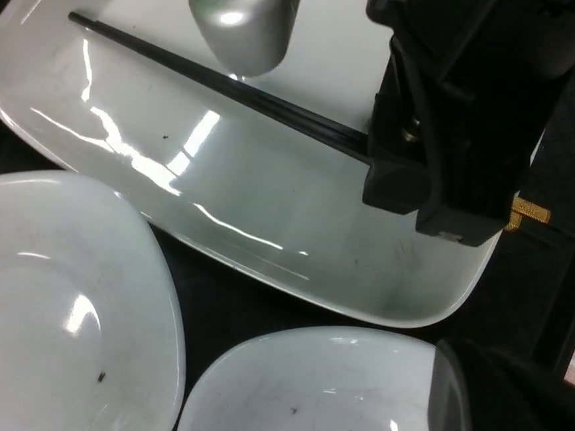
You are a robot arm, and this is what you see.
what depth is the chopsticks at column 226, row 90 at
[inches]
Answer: 11.0 in or so.
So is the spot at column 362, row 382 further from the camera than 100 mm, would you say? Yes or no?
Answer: yes
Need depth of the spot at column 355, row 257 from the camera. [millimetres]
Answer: The camera is 267 mm from the spot at column 355, row 257.
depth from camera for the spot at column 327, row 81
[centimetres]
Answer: I'd say 29.3 cm.
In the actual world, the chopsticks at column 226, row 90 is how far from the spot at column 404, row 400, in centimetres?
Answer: They're about 15.9 cm apart.
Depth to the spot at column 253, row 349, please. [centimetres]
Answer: Looks like 22.7 cm.
